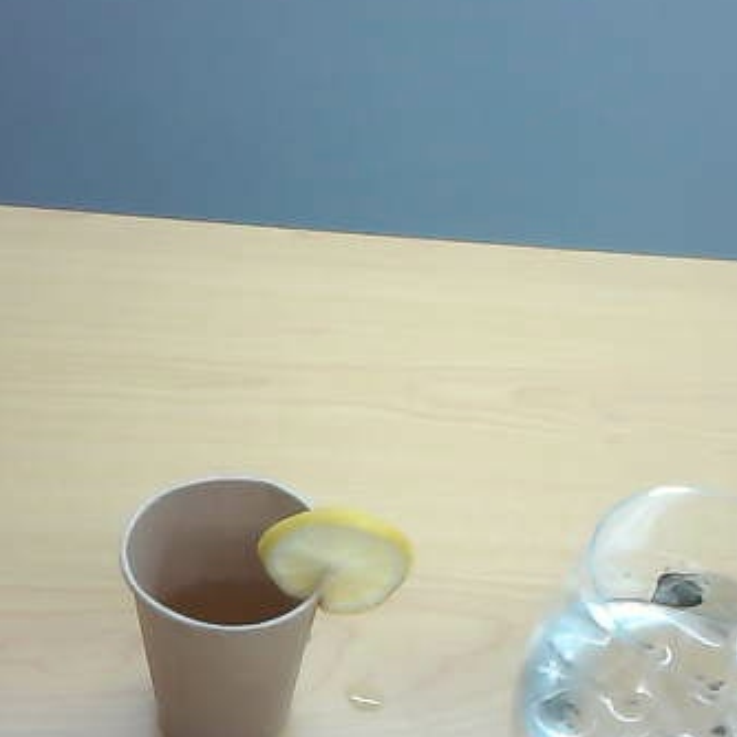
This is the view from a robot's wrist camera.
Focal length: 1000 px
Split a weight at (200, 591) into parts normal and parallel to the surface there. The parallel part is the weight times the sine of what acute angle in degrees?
approx. 76 degrees
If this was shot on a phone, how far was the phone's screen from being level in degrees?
approx. 55 degrees
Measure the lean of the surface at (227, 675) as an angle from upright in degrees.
approx. 9 degrees
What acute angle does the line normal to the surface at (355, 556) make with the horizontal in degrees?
approx. 2 degrees
